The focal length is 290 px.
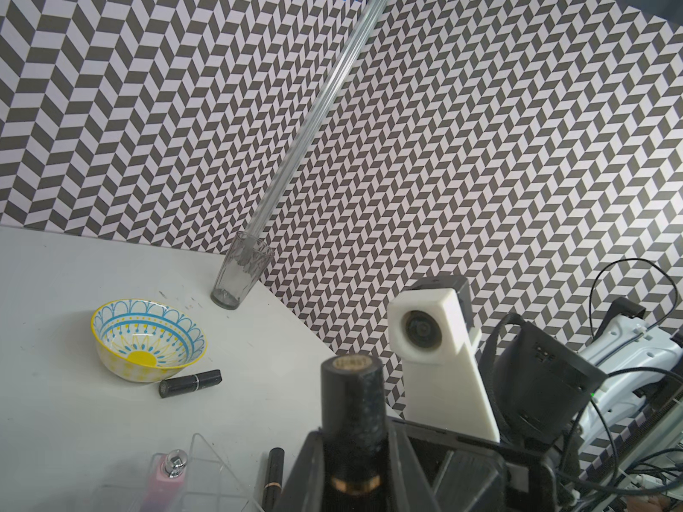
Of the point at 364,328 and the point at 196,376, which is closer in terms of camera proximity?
the point at 196,376

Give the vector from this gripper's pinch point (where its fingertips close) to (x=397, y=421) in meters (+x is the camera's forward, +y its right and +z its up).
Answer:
(0.077, 0.032, -0.038)

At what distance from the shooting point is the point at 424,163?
2.342 ft

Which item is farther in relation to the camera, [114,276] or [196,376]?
[114,276]

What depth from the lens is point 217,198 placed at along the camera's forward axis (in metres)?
0.715

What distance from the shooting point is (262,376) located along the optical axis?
0.481 metres

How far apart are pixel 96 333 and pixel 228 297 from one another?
0.899 ft

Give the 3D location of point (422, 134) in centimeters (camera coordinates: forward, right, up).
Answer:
(72.1, 20.3, 27.7)

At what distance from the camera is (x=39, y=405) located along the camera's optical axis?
0.269m

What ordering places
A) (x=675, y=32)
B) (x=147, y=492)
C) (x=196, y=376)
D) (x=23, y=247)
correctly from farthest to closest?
(x=675, y=32), (x=23, y=247), (x=196, y=376), (x=147, y=492)

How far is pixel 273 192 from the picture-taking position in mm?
826

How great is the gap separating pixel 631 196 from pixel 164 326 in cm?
84.8

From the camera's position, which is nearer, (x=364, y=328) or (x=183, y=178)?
(x=183, y=178)

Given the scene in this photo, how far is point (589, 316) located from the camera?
570 millimetres

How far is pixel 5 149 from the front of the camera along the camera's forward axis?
406 millimetres

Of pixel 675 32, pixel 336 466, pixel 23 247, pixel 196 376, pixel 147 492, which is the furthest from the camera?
pixel 675 32

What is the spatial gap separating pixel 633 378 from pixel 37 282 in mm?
750

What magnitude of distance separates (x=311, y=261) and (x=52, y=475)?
2.028 ft

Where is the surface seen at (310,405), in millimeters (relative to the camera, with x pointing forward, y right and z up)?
(489, -52, -249)

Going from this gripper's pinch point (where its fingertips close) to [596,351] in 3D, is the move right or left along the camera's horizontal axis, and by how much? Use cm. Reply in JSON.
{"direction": "right", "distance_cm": 27.8}

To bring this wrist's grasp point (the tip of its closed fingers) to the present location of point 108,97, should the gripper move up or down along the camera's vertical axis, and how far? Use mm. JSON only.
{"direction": "up", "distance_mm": 283}

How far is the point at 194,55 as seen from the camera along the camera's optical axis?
0.527 metres

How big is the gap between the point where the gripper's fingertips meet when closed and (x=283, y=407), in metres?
0.407

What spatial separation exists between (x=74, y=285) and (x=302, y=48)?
63.5 centimetres

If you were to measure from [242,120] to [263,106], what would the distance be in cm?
6.2

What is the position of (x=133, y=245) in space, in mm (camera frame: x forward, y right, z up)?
(593, -421, 16)

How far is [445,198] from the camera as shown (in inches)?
27.17
